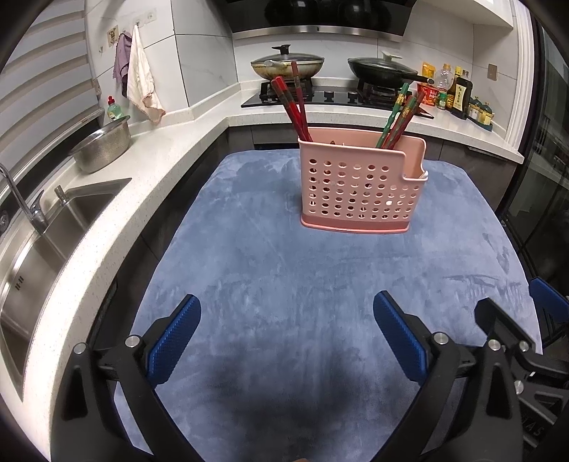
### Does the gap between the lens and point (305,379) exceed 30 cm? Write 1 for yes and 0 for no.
0

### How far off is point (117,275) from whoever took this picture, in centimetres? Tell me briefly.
Close to 28.3 cm.

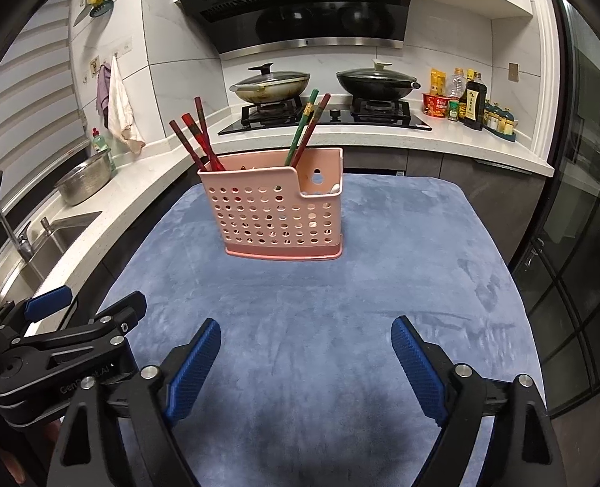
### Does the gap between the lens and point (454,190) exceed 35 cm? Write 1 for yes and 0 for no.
1

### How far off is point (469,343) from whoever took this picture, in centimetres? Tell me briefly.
Close to 22.5 cm.

